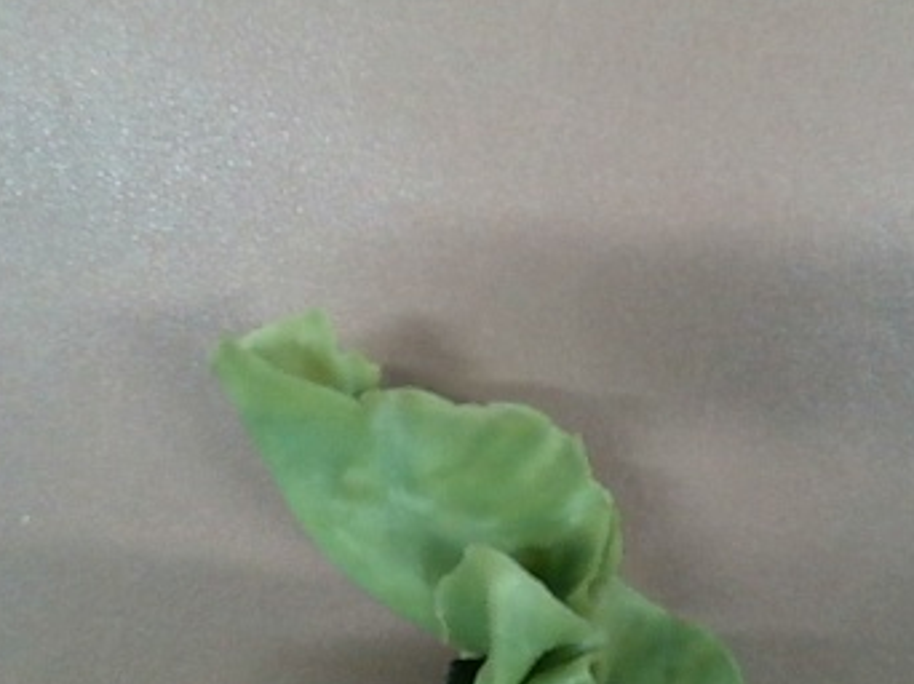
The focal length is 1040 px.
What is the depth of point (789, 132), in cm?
17.7
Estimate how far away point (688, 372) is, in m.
0.180
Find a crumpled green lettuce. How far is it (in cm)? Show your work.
Pixel: (469, 525)
Endpoints: (419, 628), (589, 461)
Span in the image = √((589 − 419)² + (628 − 461)²) = 238 px
Physical span ≈ 3.7 cm
Distance from the camera = focal length × physical span / span in the image = 1040 × 3.7 / 238 = 16.2 cm
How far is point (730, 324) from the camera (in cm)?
18.0
